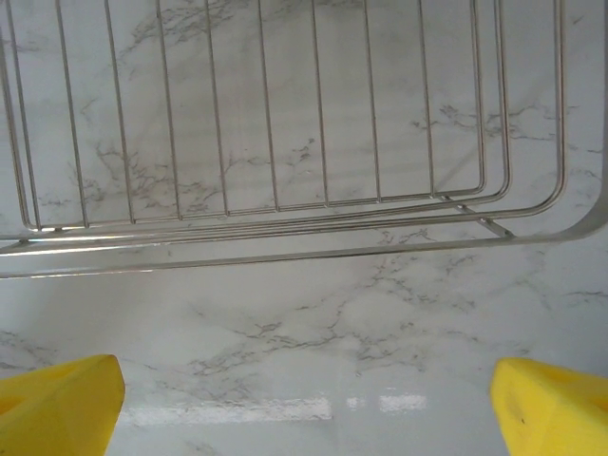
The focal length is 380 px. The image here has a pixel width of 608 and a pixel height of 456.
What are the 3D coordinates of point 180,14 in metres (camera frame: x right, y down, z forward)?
(-0.080, -0.141, 0.241)

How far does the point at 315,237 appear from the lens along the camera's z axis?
9.65 inches

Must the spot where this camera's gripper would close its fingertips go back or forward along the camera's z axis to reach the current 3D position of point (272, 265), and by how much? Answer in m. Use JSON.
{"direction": "forward", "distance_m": 0.156}

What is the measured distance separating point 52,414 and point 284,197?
0.613 ft

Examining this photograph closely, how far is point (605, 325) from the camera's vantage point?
23.4cm

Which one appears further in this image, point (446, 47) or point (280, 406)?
point (280, 406)

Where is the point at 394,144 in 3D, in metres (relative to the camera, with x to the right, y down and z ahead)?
(0.058, -0.055, 0.236)

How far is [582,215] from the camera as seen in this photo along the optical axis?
230mm

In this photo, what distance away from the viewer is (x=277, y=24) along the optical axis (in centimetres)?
23.6

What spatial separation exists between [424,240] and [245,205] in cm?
11.8

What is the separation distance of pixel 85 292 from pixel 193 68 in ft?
0.563

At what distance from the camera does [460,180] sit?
0.769 ft

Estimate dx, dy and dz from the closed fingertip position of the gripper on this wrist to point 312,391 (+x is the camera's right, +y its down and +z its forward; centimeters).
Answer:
(0.5, 7.4, 16.1)

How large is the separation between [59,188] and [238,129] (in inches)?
5.26

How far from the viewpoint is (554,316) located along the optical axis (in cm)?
23.6

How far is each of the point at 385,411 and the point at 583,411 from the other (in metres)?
0.208

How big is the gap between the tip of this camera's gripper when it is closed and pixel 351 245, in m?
0.156

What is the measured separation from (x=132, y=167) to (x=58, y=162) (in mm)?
54

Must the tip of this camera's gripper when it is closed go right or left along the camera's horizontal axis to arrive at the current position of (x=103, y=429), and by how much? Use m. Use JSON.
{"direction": "left", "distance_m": 0.047}

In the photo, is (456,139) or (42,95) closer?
(456,139)

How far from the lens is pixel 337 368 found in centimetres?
25.1

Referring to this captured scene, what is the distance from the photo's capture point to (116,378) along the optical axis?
0.092 meters

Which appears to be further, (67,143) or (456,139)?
(67,143)

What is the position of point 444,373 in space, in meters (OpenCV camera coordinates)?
(0.093, 0.094, 0.245)

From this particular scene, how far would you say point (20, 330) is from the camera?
0.882 feet
